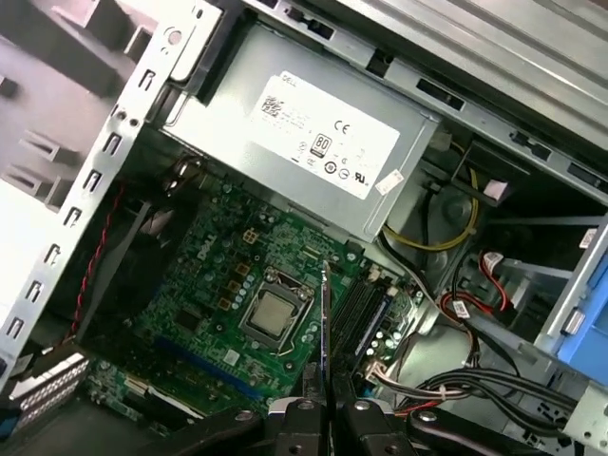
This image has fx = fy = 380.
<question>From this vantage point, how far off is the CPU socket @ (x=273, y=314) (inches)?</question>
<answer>13.7 in.</answer>
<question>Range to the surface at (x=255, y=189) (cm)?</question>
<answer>35.6 cm.</answer>
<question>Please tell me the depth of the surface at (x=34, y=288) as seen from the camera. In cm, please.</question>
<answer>19.6 cm.</answer>
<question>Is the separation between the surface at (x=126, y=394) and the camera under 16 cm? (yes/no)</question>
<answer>No.</answer>
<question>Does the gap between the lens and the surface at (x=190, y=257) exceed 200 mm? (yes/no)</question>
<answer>Yes.</answer>
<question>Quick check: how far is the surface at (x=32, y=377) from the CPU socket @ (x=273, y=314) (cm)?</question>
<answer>18.4 cm.</answer>
